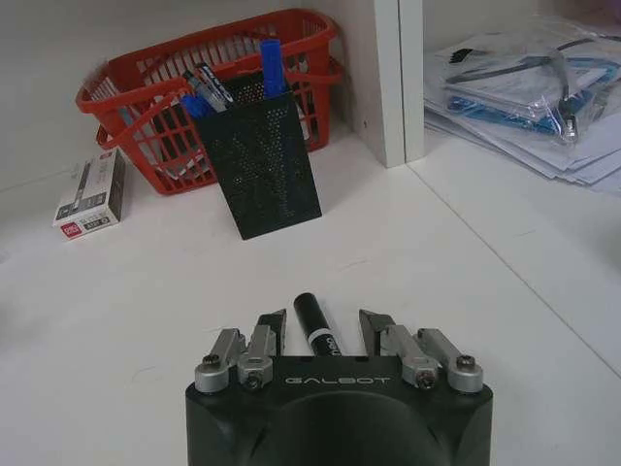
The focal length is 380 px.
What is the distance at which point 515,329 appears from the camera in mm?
212

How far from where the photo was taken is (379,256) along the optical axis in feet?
0.906

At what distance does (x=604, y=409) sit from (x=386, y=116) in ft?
0.817

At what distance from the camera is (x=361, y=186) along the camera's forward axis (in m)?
0.346

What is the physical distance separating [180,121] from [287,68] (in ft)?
0.356

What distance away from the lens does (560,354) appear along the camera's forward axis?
19.6cm

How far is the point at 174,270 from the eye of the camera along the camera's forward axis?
31.2 cm

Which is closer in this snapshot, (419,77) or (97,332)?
(97,332)

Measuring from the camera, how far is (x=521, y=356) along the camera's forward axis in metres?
0.200

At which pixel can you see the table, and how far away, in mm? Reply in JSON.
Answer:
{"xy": [466, 290], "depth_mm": 239}

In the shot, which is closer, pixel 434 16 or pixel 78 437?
pixel 78 437

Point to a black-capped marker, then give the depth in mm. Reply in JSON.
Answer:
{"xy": [314, 327], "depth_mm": 222}

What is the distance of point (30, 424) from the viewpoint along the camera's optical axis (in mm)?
229

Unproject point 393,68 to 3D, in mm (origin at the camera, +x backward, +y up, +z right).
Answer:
(-304, 135, 70)

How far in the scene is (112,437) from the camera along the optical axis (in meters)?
0.212

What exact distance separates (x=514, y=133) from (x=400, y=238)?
15.4 centimetres

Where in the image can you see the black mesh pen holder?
(259, 165)

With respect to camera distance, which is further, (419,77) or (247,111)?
(419,77)

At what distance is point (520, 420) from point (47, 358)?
0.299 m

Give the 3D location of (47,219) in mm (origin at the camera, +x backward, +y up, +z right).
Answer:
(-422, 17, -291)
